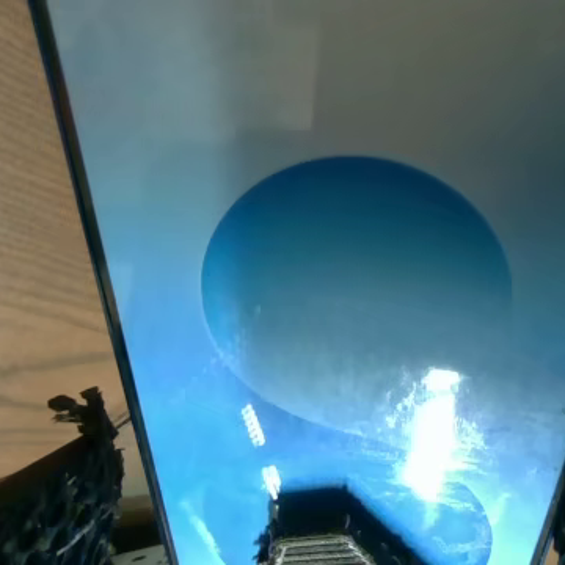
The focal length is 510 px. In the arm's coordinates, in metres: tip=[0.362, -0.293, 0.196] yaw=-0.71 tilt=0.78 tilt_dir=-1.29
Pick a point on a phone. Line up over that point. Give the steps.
Phone: at (375, 170)
Where the gripper would land: (334, 463)
Offset right in the image: about 0.017 m
Offset up in the image: about 0.052 m
Image right, in the arm's axes = (cos(yaw), sin(yaw)) = (cos(-0.71), sin(-0.71)) = (0.758, -0.652)
Image up, in the arm's axes = (-sin(yaw), cos(yaw)) = (0.652, 0.758)
Move = offset right * image right + offset up * image up = 0.017 * (0.758, -0.652) + 0.052 * (0.652, 0.758) = (0.047, 0.028) m
Target = tip + move = (0.362, -0.293) + (0.047, 0.028) = (0.409, -0.265) m
Distance to move = sqrt(0.047^2 + 0.028^2) = 0.055 m
Lined up already (within 0.02 m)? 0.055 >= 0.02, so no
